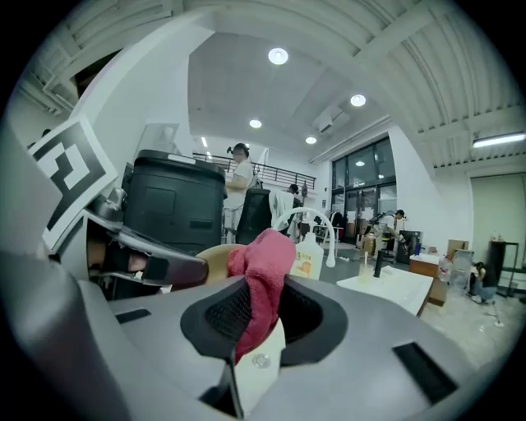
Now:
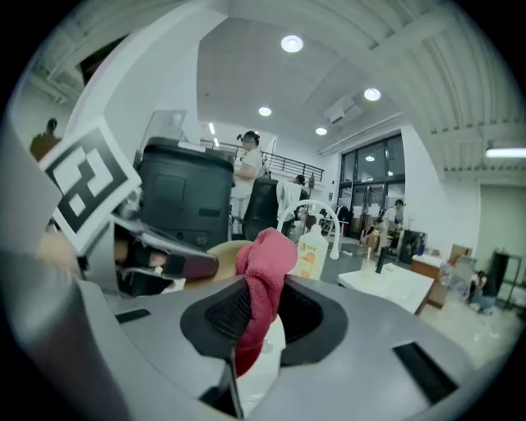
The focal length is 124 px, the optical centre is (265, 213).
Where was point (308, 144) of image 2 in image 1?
[299, 153]
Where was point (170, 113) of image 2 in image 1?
[162, 127]
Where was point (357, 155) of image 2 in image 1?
[348, 161]
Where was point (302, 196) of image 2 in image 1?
[296, 205]
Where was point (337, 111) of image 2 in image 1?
[325, 119]
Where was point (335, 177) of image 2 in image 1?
[327, 184]
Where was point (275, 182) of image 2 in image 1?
[267, 191]
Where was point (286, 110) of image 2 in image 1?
[276, 122]
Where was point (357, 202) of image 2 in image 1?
[351, 207]
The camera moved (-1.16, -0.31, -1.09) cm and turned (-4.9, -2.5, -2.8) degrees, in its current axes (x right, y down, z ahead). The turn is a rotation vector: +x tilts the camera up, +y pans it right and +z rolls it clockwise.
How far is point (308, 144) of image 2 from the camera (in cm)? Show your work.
Same point in image 1: (299, 153)
Lens distortion: too large to triangulate
Depth ~ 609.9 cm
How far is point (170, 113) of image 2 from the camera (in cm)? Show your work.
Same point in image 1: (162, 127)
Lens distortion: too large to triangulate
Depth ~ 122.5 cm
